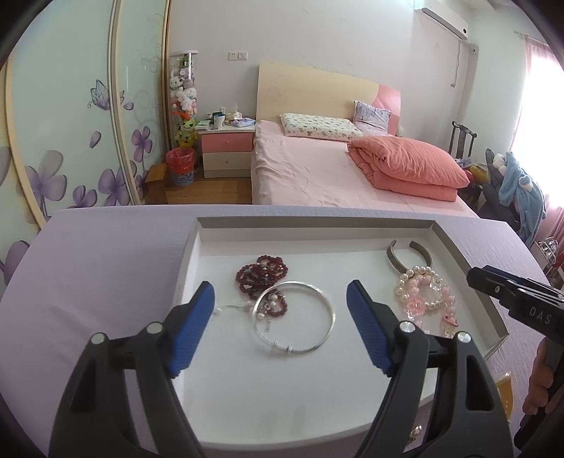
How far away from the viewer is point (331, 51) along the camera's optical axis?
146.5cm

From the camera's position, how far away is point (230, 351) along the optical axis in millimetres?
148

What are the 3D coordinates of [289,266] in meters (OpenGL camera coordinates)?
(0.009, -0.037, -0.219)

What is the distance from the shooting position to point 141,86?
1082 mm

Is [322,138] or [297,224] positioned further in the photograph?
[322,138]

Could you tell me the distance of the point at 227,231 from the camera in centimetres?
22.9

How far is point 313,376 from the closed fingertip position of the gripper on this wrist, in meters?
0.081

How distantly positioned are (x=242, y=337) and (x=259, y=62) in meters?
2.083

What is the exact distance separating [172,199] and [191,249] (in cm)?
157.0

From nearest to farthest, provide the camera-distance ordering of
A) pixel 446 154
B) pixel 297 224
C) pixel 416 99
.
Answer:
pixel 297 224 < pixel 446 154 < pixel 416 99

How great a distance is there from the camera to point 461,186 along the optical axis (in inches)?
38.89

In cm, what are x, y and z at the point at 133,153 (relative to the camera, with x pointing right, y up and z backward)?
(-103.9, 54.2, -119.4)

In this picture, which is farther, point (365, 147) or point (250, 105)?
point (250, 105)

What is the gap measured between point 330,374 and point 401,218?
21.4 cm

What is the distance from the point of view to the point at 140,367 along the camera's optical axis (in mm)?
48

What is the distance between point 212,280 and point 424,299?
0.750 feet

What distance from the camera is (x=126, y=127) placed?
1.036m

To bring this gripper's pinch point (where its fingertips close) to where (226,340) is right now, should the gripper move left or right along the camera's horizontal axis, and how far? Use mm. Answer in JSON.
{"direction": "left", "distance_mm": 43}

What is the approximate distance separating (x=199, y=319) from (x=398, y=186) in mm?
1174

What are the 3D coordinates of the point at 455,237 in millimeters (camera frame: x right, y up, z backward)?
(313, -14, -294)

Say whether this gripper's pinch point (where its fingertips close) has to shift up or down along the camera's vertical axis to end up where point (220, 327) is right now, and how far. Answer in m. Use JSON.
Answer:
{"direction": "down", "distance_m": 0.046}

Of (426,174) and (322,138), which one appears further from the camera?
(322,138)

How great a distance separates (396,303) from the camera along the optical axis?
0.191 metres

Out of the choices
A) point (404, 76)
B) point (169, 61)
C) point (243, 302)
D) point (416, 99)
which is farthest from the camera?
point (416, 99)

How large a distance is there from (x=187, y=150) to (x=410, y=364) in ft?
6.501

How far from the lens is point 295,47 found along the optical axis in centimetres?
142.7

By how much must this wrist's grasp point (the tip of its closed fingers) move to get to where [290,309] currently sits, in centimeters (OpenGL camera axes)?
(0.8, -3.5, -5.2)
